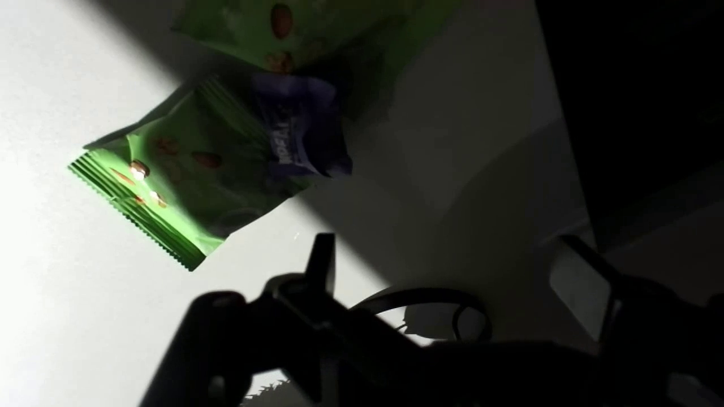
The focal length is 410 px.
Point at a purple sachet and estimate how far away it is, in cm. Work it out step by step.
Pixel: (305, 124)
Opposite edges: (268, 131), (340, 116)
Apparent span = sqrt((340 - 268)**2 + (131 - 116)**2) = 74 px
Real span ~ 3.8 cm
Distance = focal length * real span / apparent span = 410 * 3.8 / 74 = 21.1 cm
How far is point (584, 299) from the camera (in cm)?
13.8
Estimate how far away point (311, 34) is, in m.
0.186
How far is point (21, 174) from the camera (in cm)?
22.4
